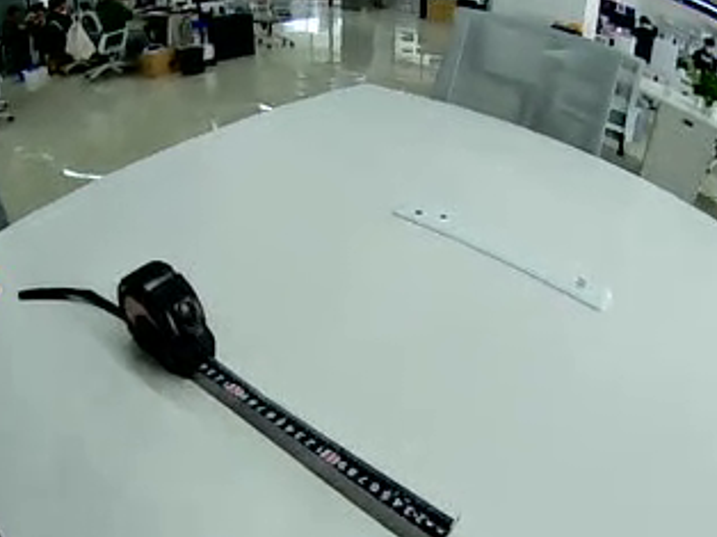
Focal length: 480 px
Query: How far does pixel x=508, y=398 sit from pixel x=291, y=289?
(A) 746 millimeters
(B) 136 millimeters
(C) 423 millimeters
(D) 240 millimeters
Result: (D) 240 millimeters
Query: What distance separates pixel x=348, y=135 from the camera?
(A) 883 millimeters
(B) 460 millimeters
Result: (A) 883 millimeters
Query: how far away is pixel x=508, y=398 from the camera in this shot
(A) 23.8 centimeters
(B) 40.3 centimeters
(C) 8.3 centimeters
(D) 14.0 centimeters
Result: (B) 40.3 centimeters
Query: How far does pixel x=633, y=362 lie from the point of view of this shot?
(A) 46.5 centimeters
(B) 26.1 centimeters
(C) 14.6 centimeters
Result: (A) 46.5 centimeters
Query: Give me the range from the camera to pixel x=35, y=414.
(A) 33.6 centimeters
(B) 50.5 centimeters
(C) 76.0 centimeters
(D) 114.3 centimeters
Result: (A) 33.6 centimeters
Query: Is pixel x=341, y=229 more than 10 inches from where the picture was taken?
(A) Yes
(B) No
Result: (A) Yes
